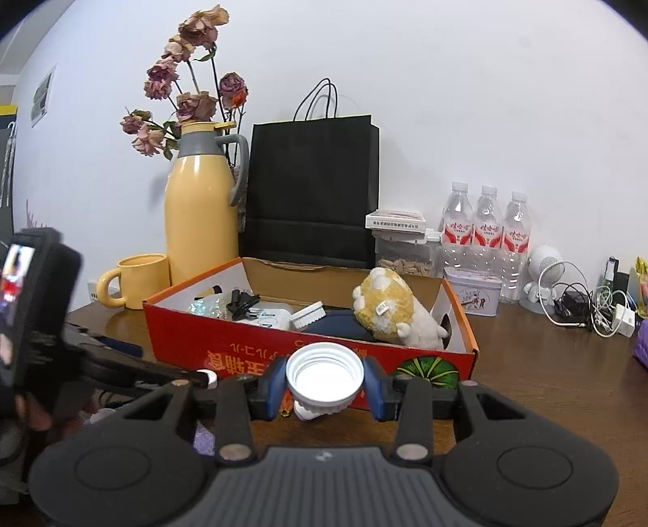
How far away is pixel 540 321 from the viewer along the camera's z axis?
0.45 metres

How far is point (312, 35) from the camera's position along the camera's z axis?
0.52 m

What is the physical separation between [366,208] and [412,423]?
47.2cm

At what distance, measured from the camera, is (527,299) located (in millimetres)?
522

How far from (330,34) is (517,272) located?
674 millimetres

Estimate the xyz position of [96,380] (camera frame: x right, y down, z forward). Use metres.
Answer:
(-0.144, 0.056, 0.144)

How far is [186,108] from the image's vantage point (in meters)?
0.45

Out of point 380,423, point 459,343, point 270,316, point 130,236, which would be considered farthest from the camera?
point 130,236

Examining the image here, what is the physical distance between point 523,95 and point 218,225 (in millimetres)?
676

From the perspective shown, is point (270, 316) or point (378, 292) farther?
point (270, 316)

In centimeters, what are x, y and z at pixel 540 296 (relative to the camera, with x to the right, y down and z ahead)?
(42.8, 0.8, 48.7)

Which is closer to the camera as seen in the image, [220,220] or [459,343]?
[459,343]

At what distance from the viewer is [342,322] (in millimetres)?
310

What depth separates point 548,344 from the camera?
0.37 metres

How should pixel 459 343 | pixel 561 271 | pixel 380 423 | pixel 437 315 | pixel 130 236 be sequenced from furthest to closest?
pixel 130 236 → pixel 561 271 → pixel 437 315 → pixel 459 343 → pixel 380 423

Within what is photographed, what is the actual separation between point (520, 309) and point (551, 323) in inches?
2.93

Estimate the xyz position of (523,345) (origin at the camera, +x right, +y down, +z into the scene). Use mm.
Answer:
(292, 78, 368)

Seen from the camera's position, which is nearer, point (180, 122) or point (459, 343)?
point (459, 343)

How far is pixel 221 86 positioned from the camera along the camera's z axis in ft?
1.45

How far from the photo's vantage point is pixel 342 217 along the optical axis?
52.6 cm

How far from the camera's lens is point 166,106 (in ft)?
2.28

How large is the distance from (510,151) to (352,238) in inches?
15.33

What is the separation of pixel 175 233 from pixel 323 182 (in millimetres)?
280
